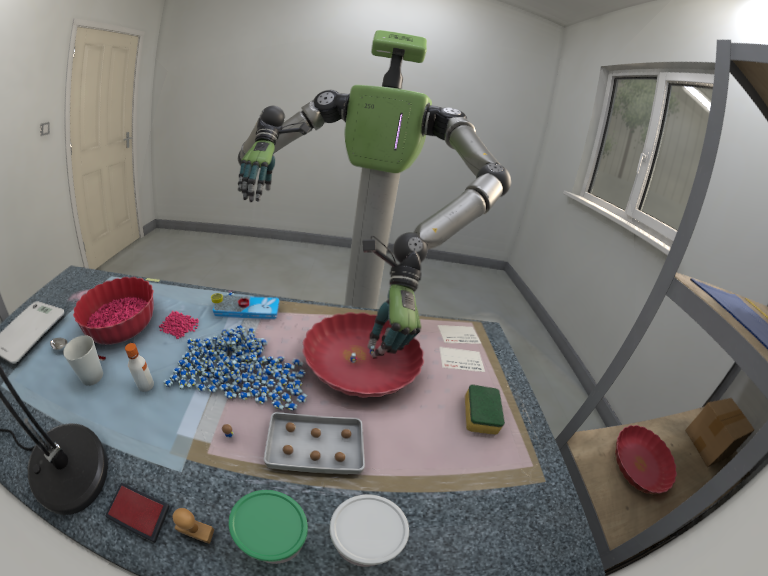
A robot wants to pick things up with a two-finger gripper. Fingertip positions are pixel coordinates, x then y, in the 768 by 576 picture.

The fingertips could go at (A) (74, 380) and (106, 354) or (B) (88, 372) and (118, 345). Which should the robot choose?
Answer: A

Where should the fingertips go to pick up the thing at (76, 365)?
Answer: [[70, 377], [104, 356]]

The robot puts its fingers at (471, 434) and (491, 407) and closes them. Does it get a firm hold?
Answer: No

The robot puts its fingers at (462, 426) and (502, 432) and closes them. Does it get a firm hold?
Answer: Yes

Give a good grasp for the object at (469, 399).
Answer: [[460, 419], [504, 429]]

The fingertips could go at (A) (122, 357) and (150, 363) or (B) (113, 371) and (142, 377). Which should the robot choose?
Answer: A

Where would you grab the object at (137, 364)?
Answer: [[124, 366], [147, 356]]

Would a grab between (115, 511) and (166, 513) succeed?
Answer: No

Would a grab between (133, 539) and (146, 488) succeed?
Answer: Yes

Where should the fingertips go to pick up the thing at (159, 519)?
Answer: [[126, 536], [148, 487]]

